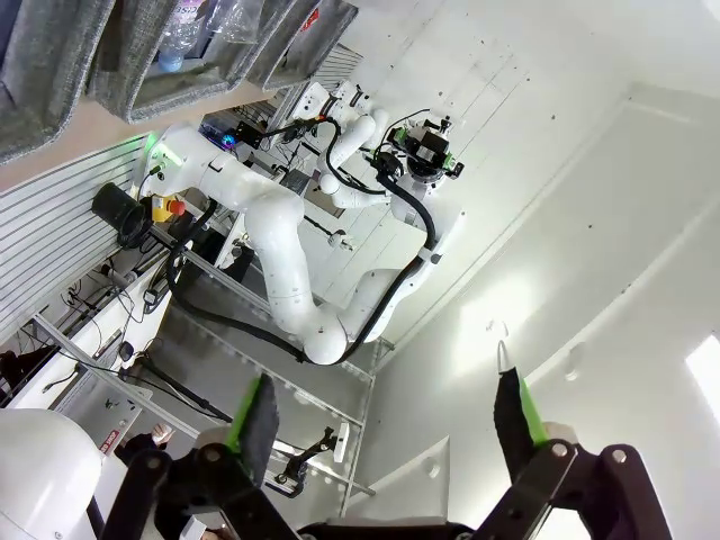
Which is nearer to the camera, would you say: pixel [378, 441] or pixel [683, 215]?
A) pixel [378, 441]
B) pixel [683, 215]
B) pixel [683, 215]
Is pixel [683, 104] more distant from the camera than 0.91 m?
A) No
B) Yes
B) Yes
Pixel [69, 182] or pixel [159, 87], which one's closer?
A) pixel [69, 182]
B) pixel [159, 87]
B) pixel [159, 87]
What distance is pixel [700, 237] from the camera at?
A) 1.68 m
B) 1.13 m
A) 1.68 m
